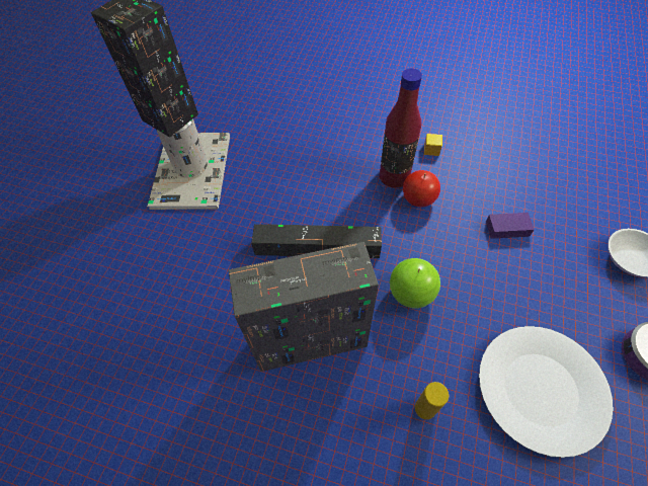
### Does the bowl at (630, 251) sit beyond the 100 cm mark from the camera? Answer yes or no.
no

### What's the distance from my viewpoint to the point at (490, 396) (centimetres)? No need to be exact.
63 cm

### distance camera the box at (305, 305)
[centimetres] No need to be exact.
51 cm

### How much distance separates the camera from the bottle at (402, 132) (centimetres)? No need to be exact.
73 cm

